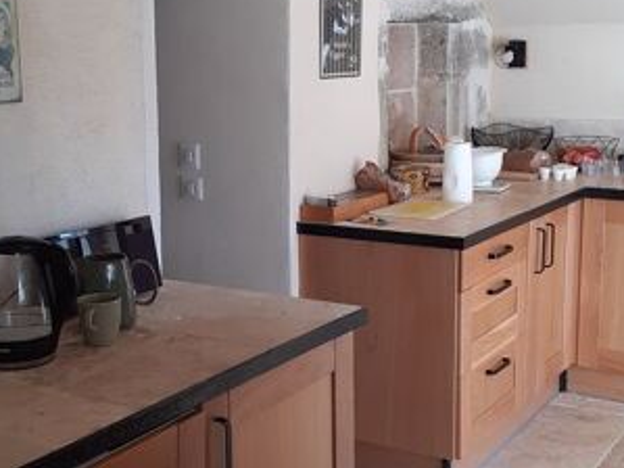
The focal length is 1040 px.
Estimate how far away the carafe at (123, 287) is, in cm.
233.0
